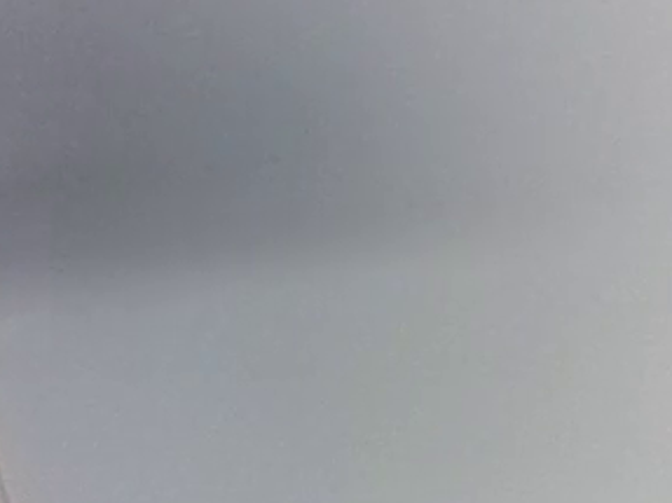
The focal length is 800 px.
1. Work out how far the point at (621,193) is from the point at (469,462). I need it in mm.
102 millimetres.
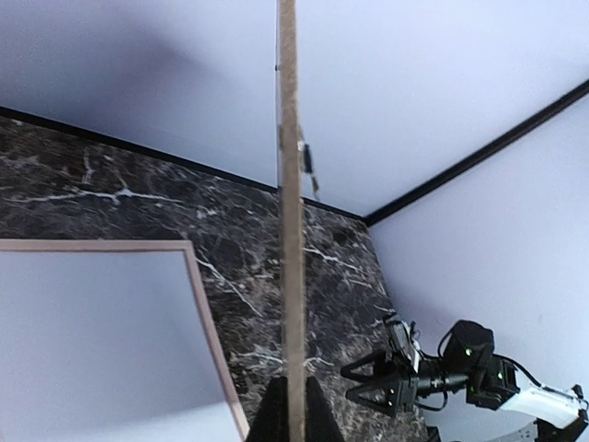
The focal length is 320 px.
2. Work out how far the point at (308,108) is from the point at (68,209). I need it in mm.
434 millimetres.
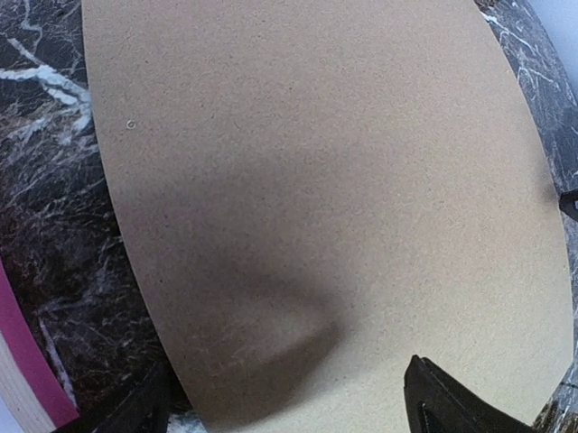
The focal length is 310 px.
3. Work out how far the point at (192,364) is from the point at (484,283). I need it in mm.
157 millimetres.
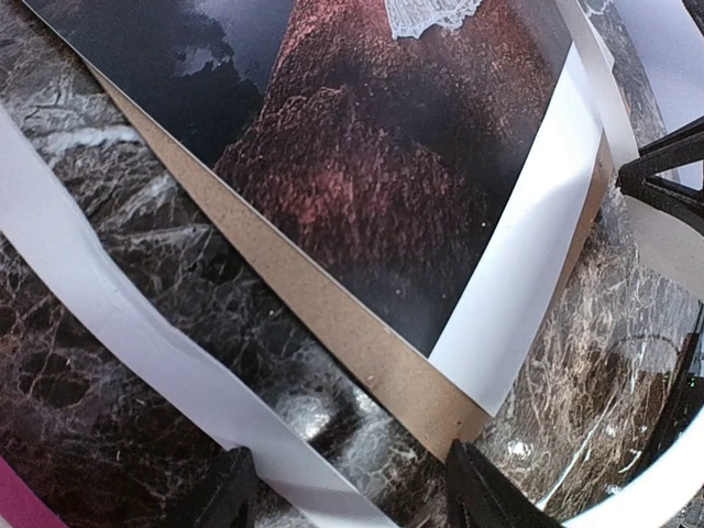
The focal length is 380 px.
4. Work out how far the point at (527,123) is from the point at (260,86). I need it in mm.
125 millimetres.
